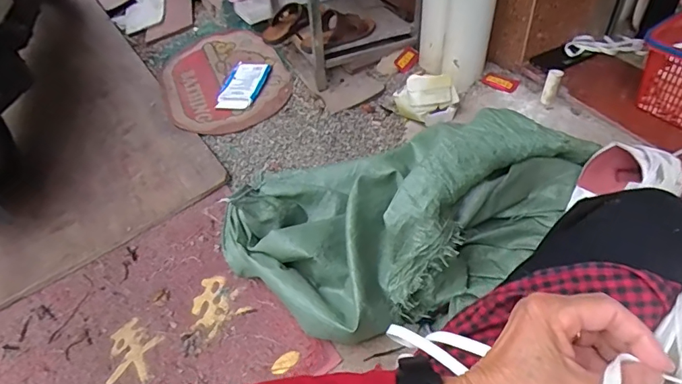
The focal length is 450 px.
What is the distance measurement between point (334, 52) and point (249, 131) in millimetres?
337

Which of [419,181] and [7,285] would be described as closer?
[419,181]

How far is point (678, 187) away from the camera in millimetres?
737

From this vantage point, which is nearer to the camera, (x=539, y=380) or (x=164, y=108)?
(x=539, y=380)

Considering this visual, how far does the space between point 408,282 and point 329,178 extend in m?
0.372

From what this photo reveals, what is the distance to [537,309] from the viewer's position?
0.296 meters

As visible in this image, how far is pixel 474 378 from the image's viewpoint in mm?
295

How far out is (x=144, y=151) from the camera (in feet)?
3.864

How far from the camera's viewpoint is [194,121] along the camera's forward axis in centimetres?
126.8

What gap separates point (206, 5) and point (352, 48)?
0.674 m

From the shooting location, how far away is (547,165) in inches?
34.30

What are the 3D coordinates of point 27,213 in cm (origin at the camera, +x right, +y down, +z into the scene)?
(-76.9, 5.2, 110.8)

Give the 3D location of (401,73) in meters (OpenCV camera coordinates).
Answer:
(0.176, -0.344, 1.305)

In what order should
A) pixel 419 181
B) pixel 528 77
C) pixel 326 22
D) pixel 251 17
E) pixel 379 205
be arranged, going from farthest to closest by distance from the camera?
pixel 251 17, pixel 326 22, pixel 528 77, pixel 379 205, pixel 419 181

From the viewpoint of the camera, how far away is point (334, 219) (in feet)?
2.944

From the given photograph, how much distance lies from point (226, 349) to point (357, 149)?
56.9 cm

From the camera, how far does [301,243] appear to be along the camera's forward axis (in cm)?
83.0

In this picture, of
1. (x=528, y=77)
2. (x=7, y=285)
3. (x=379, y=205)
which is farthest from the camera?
(x=528, y=77)

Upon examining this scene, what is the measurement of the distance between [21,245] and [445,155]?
94.9cm

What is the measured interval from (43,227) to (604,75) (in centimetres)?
137.6

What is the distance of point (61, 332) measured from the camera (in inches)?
35.26

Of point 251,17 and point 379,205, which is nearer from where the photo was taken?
point 379,205

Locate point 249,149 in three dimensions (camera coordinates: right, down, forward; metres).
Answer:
(-0.245, -0.114, 1.201)
